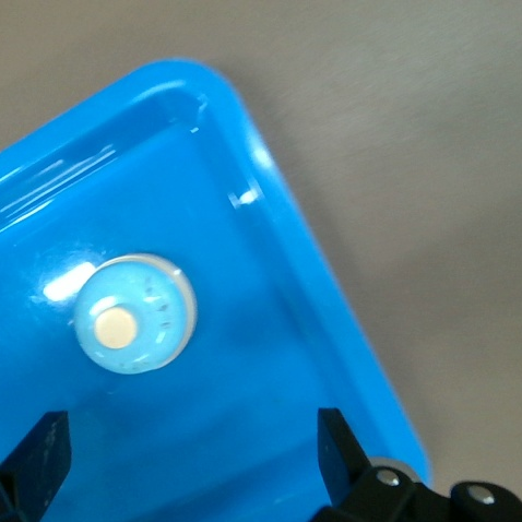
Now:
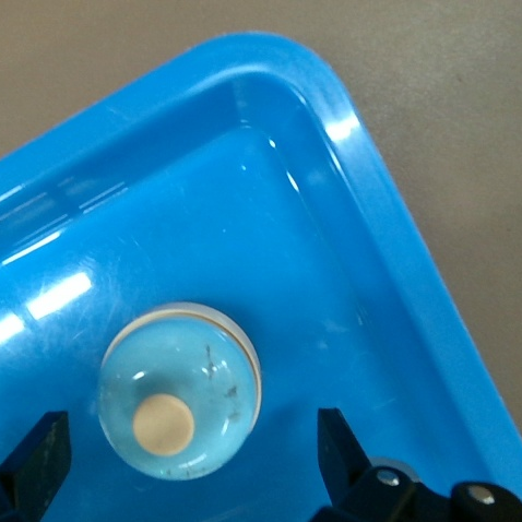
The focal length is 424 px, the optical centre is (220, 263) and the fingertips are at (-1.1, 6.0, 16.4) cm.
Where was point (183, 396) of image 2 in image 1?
[130, 310]
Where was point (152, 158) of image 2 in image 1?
[113, 147]
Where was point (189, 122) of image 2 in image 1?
[136, 121]
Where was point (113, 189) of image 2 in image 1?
[86, 168]
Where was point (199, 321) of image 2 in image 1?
[144, 262]
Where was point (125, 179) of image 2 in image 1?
[95, 161]
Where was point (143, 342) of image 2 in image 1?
[104, 276]
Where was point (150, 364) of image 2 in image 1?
[108, 290]
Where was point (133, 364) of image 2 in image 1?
[97, 292]
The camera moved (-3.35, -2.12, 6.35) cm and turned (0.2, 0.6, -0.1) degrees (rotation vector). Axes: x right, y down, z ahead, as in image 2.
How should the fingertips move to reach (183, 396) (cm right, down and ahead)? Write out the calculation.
In image 1: (130, 310)
Lens distortion: small
Without the rotation = (130, 310) rotated by (-0.2, -0.6, 0.1) degrees = (125, 311)
Parallax in y = 311 - 396 = -85 px
Pixels from centre = 311 - 263 = 48 px
Depth = (focal length × move down - pixels from centre × move ahead) / parallax = (424 × (-2.12) - 48 × 6.35) / (-85) = (-898.88 - 304.8) / (-85) = -1203.68 / (-85) = 14.2 cm
Right of the camera = (x - centre x) × depth / focal length = (183 - 220) × 14.2 / 424 = -1.2 cm
Down from the camera = (y - centre y) × depth / focal length = (396 - 263) × 14.2 / 424 = 4.5 cm
Offset = (right, down, depth) - fingertips = (-1.2, 4.5, 14.2) - (-1.1, 6.0, 16.4) = (-0.1, -1.5, -2.2) cm
Between the fingers? maybe
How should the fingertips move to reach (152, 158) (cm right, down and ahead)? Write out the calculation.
In image 1: (113, 147)
Lens distortion: small
Without the rotation = (113, 147) rotated by (-0.2, -0.6, 0.1) degrees = (109, 148)
Parallax in x = 109 - 152 = -43 px
Pixels from centre = 109 - 220 = -111 px
Depth = (focal length × move right - pixels from centre × move ahead) / parallax = (424 × (-3.35) - (-111) × 6.35) / (-43) = (-1420.4 - (-704.85)) / (-43) = -715.55 / (-43) = 16.6 cm
Right of the camera = (x - centre x) × depth / focal length = (152 - 220) × 16.6 / 424 = -2.7 cm
Down from the camera = (y - centre y) × depth / focal length = (158 - 263) × 16.6 / 424 = -4.1 cm
Offset = (right, down, depth) - fingertips = (-2.7, -4.1, 16.6) - (-1.1, 6.0, 16.4) = (-1.6, -10.1, 0.2) cm
Between the fingers? no
